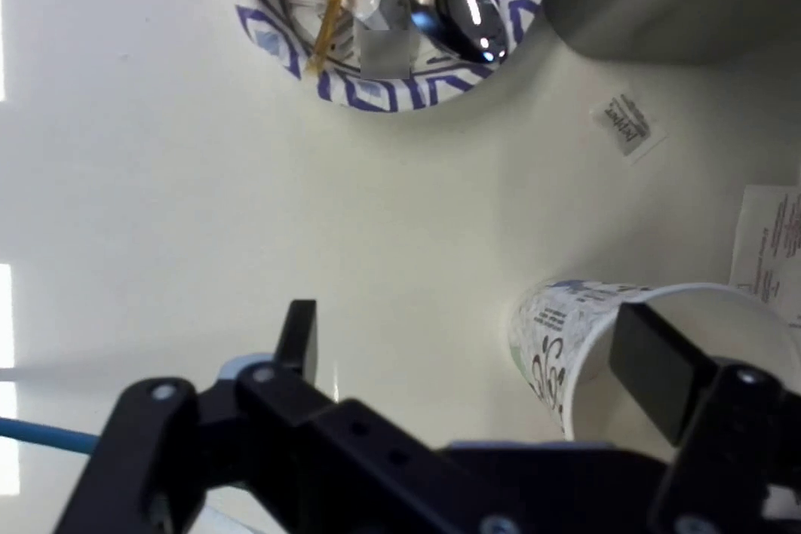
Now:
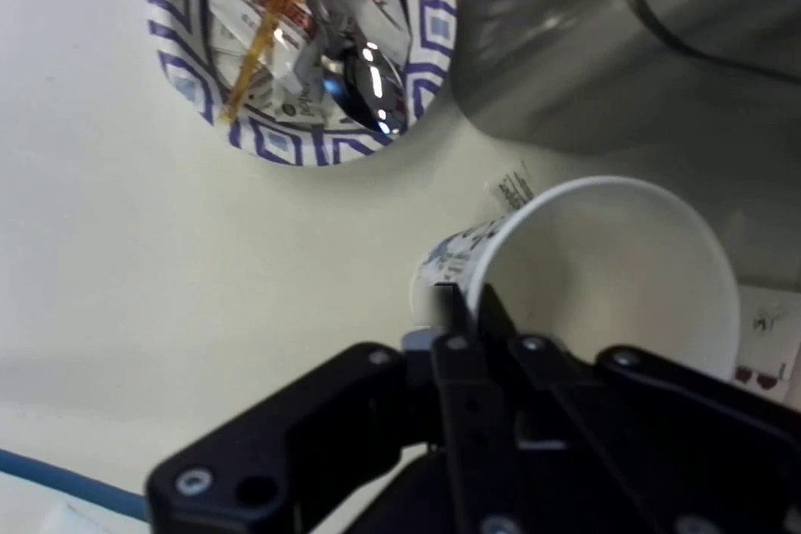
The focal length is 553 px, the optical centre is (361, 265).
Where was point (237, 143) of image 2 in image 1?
[327, 95]
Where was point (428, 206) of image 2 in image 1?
[527, 144]
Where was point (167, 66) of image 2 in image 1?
[246, 21]
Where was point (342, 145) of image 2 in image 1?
[438, 83]
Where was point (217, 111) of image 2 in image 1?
[303, 63]
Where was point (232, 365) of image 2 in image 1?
[338, 338]
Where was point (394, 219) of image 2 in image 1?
[492, 162]
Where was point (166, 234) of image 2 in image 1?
[255, 208]
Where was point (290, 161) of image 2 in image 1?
[384, 108]
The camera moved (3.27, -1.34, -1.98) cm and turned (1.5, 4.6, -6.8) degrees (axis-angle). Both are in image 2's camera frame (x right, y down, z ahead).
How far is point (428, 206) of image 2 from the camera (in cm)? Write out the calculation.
Match in image 1: (527, 144)
Lens distortion: small
Corrected for the turn = (527, 144) rotated by (-1.5, -4.6, 6.8) degrees = (491, 179)
Shift in x = 491 - 428 = 63 px
Pixels from centre = 491 - 361 = 130 px
Depth = (focal length * move right - pixels from centre * move ahead) / shift = (553 * 3.27 - 130 * (-1.98)) / 63 = (1808.31 - (-257.4)) / 63 = 2065.71 / 63 = 32.8 cm
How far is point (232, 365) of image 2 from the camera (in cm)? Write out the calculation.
Match in image 1: (338, 338)
Lens distortion: small
Corrected for the turn = (338, 338) rotated by (-1.5, -4.6, 6.8) degrees = (284, 347)
Shift in x = 284 - 232 = 52 px
Pixels from centre = 284 - 361 = -77 px
Depth = (focal length * move right - pixels from centre * move ahead) / shift = (553 * 3.27 - (-77) * (-1.98)) / 52 = (1808.31 - 152.46) / 52 = 1655.85 / 52 = 31.8 cm
